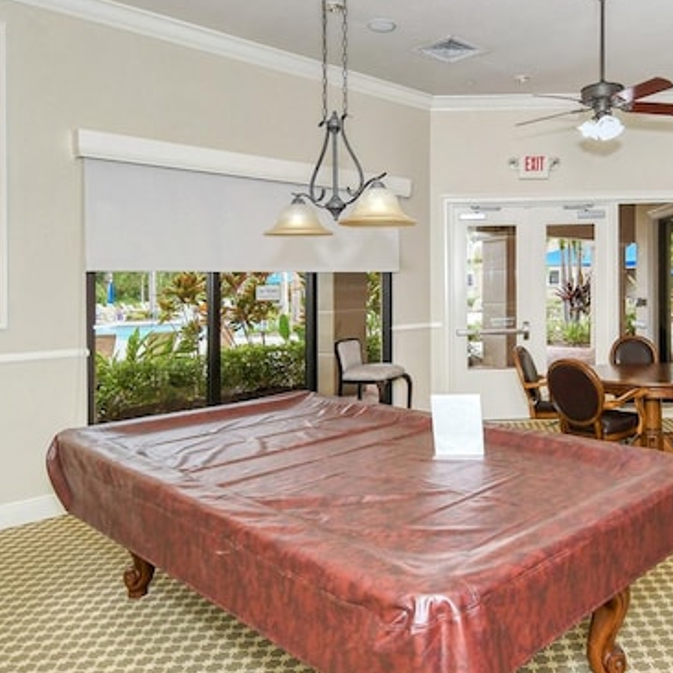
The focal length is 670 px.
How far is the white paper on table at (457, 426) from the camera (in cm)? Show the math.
Opposite edges: (457, 393), (457, 459)
Physical span ≈ 23.8 cm
Span in pixels = 459 − 393 = 66 px
Distance = focal length × physical span ÷ span in pixels = 670 × 23.8 ÷ 66 = 241.6 cm
